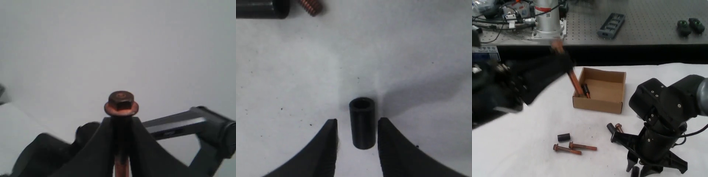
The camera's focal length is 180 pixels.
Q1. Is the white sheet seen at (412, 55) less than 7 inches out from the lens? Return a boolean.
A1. True

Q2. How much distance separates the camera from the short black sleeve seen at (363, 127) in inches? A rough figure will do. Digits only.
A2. 5

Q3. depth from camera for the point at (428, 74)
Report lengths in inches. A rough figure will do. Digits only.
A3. 5

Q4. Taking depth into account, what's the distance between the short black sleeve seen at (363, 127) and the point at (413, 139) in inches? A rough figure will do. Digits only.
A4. 2

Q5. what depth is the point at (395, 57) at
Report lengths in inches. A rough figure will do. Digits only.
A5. 5

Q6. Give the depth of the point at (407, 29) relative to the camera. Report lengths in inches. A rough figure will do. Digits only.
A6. 4

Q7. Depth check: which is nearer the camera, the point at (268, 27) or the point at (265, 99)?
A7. point at (268, 27)

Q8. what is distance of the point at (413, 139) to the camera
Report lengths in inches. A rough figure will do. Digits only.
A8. 6

